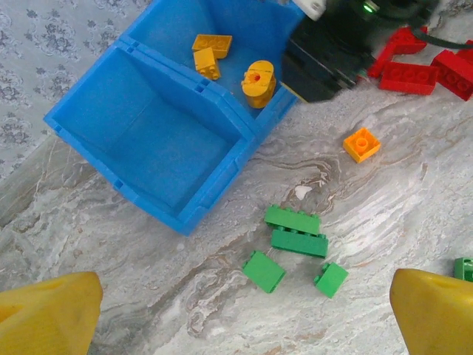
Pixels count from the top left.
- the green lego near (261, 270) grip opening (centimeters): 4
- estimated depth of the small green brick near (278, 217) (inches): 14
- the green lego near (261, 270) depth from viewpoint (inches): 13
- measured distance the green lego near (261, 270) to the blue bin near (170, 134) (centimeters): 26
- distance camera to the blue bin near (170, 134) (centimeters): 46
